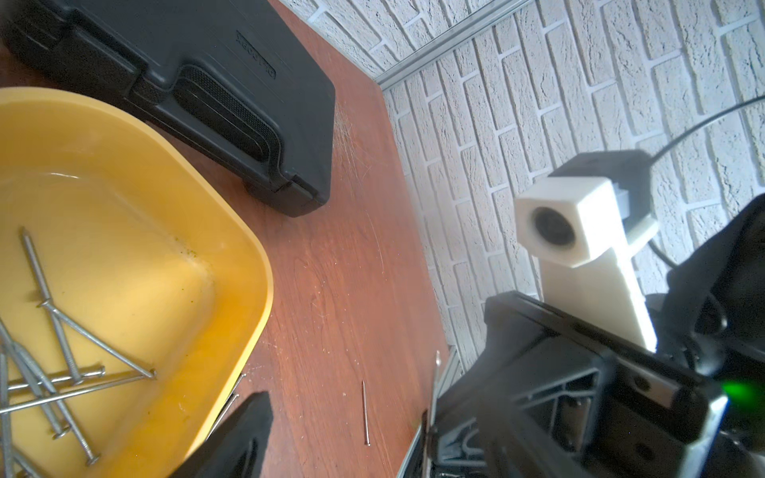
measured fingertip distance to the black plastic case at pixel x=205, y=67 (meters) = 0.245
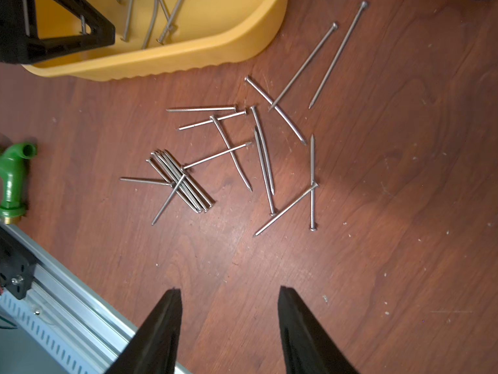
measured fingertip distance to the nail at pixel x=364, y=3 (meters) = 0.203
